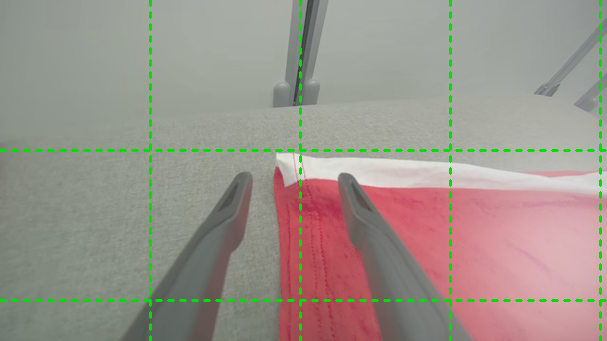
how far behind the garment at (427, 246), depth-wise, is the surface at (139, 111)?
319 millimetres.

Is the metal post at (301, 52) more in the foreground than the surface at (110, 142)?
No.

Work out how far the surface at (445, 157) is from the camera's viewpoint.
213 millimetres.

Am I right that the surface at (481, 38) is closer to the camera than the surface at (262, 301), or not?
No.

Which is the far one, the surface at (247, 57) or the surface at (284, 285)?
The surface at (247, 57).

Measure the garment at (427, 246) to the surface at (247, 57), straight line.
445 millimetres.

